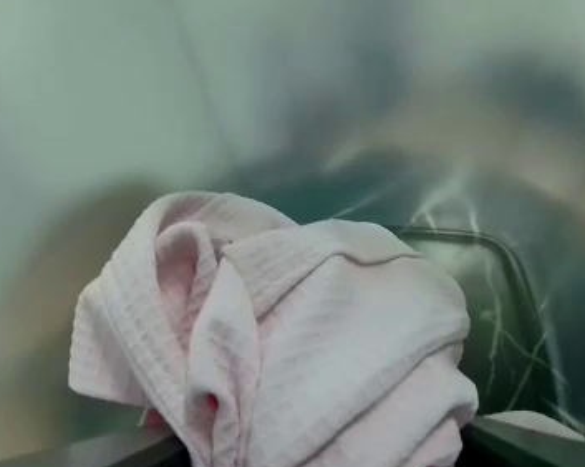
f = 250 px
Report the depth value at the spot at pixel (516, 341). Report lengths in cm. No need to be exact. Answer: 12cm
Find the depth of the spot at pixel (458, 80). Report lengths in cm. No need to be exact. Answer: 24cm
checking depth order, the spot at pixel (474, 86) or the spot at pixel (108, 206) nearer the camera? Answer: the spot at pixel (474, 86)
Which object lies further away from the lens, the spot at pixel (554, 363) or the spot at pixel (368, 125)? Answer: the spot at pixel (368, 125)
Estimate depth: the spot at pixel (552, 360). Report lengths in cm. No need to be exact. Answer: 11cm
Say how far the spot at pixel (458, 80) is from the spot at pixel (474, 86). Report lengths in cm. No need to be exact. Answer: 2cm
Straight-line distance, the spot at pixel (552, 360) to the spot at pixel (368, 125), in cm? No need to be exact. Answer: 28cm
